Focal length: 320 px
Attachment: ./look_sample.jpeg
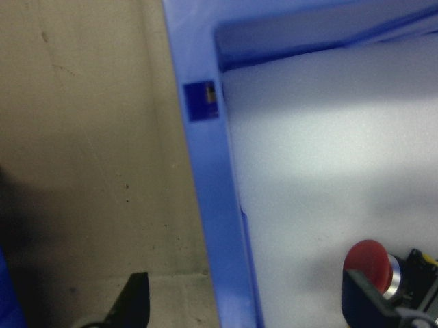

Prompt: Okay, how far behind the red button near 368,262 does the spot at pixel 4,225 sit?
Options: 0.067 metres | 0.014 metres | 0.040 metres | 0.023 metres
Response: 0.040 metres

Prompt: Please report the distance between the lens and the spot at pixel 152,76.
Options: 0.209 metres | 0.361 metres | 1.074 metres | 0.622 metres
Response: 0.209 metres

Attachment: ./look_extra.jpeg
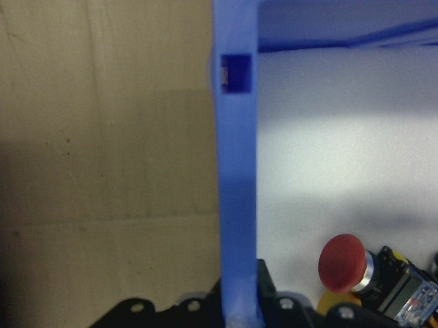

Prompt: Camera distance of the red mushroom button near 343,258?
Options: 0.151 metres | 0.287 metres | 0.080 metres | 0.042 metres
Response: 0.287 metres

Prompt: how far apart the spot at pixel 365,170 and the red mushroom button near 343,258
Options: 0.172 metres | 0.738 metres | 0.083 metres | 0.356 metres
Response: 0.083 metres

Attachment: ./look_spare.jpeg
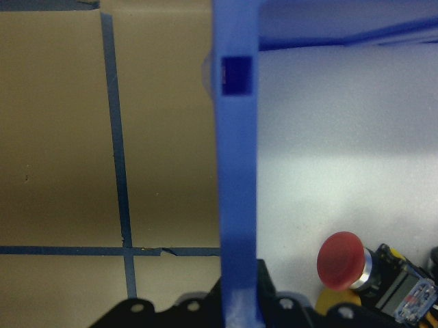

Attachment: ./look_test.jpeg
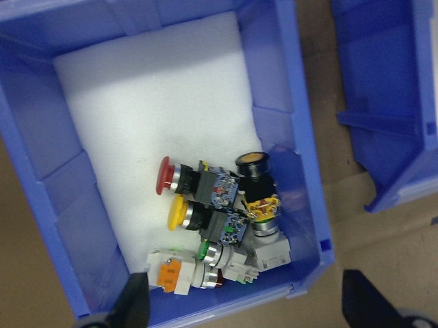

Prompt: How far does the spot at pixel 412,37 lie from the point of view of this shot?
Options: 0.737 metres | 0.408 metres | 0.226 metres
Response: 0.226 metres

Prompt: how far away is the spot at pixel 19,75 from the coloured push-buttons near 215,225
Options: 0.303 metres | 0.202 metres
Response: 0.202 metres

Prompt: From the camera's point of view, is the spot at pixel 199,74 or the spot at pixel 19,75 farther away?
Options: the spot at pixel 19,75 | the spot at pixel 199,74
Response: the spot at pixel 199,74

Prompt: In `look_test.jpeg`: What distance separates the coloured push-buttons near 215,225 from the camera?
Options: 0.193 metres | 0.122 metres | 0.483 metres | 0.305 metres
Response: 0.305 metres

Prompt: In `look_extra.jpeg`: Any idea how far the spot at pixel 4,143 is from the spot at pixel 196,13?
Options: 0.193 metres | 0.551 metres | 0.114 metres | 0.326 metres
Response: 0.193 metres

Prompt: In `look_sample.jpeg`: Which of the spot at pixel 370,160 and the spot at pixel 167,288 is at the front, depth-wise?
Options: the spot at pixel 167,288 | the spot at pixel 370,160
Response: the spot at pixel 370,160

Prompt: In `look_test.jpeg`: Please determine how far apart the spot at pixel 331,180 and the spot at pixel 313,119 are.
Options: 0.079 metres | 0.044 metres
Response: 0.079 metres

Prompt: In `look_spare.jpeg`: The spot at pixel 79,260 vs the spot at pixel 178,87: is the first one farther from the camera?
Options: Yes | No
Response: Yes

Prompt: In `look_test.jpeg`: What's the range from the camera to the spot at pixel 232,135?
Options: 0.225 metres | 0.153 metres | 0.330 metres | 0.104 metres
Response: 0.330 metres

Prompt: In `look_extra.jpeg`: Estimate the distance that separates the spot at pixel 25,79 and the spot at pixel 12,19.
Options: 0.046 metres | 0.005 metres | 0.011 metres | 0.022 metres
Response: 0.046 metres

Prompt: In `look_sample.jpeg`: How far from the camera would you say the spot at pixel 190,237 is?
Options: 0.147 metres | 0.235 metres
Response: 0.235 metres

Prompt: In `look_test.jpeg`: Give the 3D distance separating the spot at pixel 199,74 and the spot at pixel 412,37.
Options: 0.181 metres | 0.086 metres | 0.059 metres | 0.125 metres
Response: 0.181 metres

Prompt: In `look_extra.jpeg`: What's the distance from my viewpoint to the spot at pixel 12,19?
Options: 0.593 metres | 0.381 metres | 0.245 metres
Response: 0.245 metres

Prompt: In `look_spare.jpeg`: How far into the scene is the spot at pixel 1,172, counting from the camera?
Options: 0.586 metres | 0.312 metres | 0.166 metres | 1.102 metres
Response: 0.312 metres

